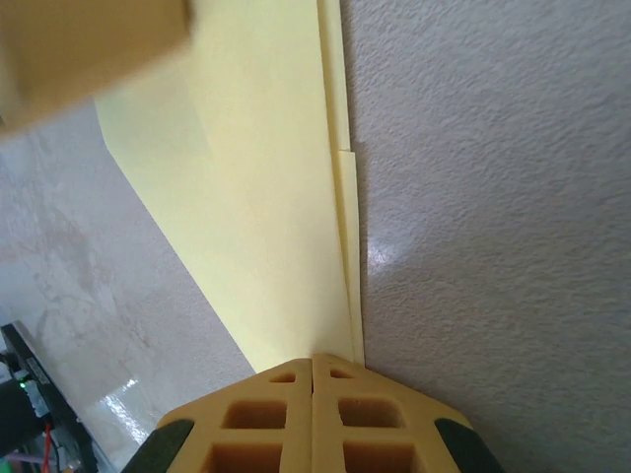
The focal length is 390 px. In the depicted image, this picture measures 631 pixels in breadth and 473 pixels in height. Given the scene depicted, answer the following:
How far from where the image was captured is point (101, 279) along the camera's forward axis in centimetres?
18.0

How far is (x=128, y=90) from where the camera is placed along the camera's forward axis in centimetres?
11.2

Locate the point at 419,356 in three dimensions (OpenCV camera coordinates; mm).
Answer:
(20, 23, 73)

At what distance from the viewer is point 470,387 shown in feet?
0.222

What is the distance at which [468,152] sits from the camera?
56mm

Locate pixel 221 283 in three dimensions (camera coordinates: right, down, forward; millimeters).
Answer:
(-26, 14, 111)

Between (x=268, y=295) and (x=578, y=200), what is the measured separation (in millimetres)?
69

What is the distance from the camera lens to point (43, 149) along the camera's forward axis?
0.580ft

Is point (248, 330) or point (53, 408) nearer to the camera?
point (248, 330)

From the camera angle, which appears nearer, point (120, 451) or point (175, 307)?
point (175, 307)

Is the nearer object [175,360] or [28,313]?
[175,360]

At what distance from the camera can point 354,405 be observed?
0.237 ft

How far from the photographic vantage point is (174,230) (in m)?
0.119

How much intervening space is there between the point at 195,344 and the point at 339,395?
3.09 inches

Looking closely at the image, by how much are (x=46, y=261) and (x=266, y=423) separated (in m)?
0.226

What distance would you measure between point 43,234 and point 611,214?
260mm

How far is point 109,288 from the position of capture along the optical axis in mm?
175

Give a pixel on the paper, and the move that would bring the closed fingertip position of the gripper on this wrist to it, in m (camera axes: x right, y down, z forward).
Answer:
(267, 177), offset (-0.011, -0.046, -0.009)
